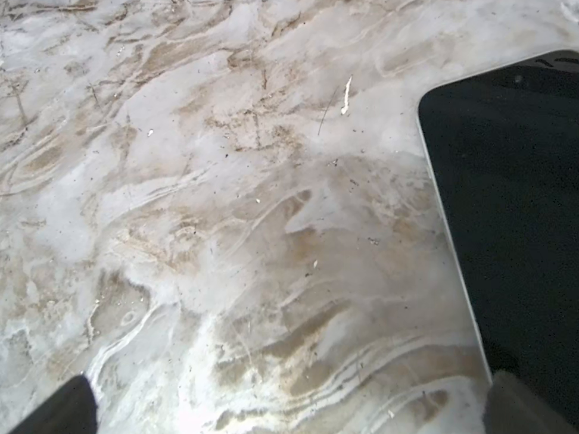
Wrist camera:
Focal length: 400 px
between the spot at pixel x=121, y=153 and the spot at pixel x=329, y=375 which is further from camera -> The spot at pixel x=121, y=153.
between the spot at pixel x=170, y=125 and the spot at pixel x=373, y=137 which is further from camera -> The spot at pixel x=170, y=125.
The spot at pixel x=226, y=255 — depth? I need it in centimeters. Roughly is fine. Say it as you would aloud. -> Twenty centimetres.
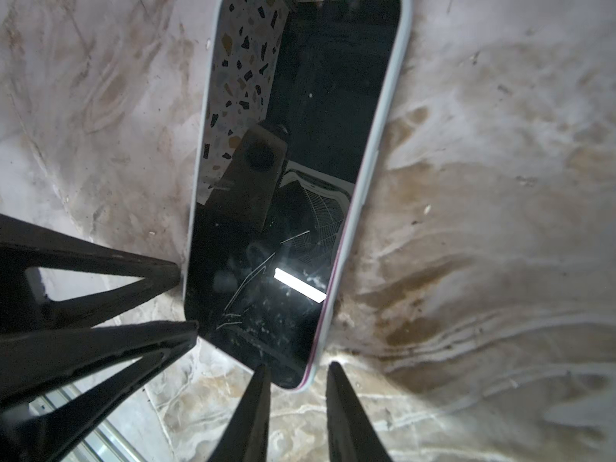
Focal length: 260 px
between the spot at pixel x=347, y=243 and the spot at pixel x=118, y=39 which is further from camera -> The spot at pixel x=118, y=39.
between the spot at pixel x=500, y=188 and the spot at pixel x=156, y=287 which is further from camera -> The spot at pixel x=156, y=287.
The spot at pixel x=481, y=107 — depth? I need it in centimeters. Roughly is fine. Say it as you would aloud. -> Eight centimetres.
